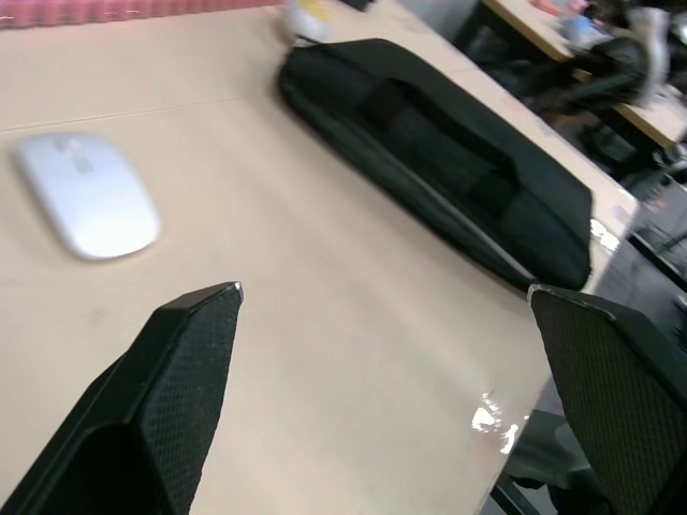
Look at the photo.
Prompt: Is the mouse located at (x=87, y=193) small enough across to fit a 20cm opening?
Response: Yes.

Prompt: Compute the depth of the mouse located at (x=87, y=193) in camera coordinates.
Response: 26.8cm.

